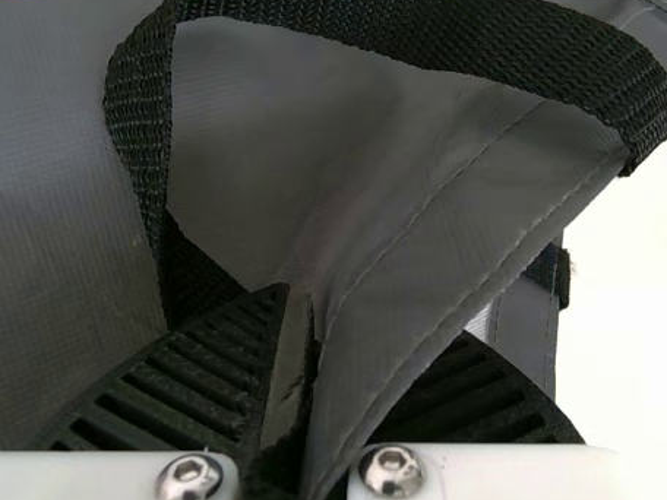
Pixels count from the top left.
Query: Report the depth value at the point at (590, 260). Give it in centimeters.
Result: 40.5
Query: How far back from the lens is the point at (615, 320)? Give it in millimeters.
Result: 401
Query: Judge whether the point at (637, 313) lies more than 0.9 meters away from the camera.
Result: No.
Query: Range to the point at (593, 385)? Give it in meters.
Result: 0.381
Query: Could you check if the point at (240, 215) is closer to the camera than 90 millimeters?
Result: No.
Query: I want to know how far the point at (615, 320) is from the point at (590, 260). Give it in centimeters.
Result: 4.7
